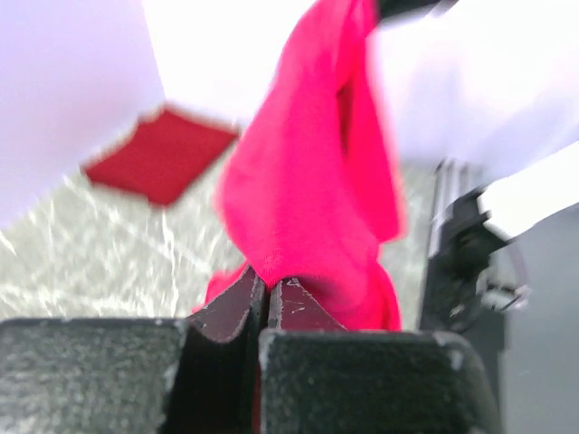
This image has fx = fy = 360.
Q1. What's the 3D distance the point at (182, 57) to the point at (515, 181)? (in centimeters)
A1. 73.6 centimeters

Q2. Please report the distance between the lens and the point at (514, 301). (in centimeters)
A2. 54.9 centimeters

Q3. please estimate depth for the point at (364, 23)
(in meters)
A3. 0.210 meters

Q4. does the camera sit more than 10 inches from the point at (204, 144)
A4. yes

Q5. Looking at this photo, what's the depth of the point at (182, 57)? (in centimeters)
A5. 82.5 centimeters

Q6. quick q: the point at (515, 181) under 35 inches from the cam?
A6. yes

